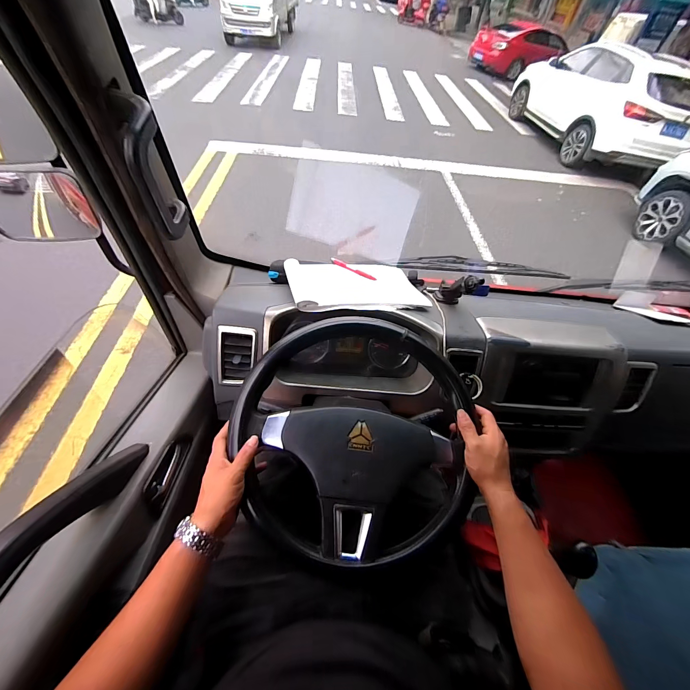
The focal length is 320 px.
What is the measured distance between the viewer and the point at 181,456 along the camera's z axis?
0.64 meters

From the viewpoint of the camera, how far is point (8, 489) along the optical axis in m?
1.89

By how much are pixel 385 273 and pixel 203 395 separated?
52.8cm

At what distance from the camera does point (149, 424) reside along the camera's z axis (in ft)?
2.01

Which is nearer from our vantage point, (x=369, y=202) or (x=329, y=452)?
(x=329, y=452)

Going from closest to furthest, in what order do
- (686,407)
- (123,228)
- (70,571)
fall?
(70,571) → (123,228) → (686,407)

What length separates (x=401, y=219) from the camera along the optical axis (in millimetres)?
867

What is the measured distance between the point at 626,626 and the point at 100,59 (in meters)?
1.27

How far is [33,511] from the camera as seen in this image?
35.5 cm

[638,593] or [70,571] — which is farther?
[638,593]

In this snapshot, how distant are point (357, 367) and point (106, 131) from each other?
1.931ft

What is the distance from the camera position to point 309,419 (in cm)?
52.3

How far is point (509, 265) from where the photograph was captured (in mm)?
908

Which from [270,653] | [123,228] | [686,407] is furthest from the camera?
[686,407]

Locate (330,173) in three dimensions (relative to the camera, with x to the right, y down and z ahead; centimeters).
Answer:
(-3.9, -45.8, 85.0)

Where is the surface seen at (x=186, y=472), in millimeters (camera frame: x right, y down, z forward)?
(-330, 265, 661)

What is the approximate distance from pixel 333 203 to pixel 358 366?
0.46 meters

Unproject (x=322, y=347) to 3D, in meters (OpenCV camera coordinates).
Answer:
(-0.053, 0.007, 0.765)

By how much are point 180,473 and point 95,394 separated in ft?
6.52

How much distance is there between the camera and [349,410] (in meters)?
0.53

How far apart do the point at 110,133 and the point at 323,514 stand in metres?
0.60

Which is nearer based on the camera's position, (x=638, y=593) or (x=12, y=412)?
(x=12, y=412)

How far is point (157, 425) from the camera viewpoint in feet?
2.03
